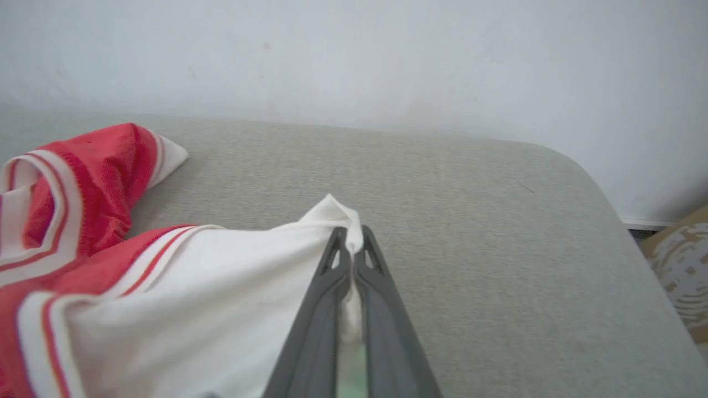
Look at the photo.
### quick check: the spot at (x=467, y=364) or the spot at (x=472, y=100) closer to cam?
the spot at (x=467, y=364)

### Next, the distance between the spot at (x=467, y=364) and the spot at (x=451, y=143).
around 243 mm

### Work out which of the spot at (x=627, y=334) and the spot at (x=414, y=40) is closer to the camera.
the spot at (x=627, y=334)

### What depth does the camera see the spot at (x=451, y=143) at?
around 336 mm

### So how far away from us is the spot at (x=120, y=229) in this picture?
around 201 mm

### Say the depth of the spot at (x=546, y=53).
around 351 mm

### how far is the spot at (x=120, y=229) from the spot at (x=546, y=53) in real life
around 507 mm

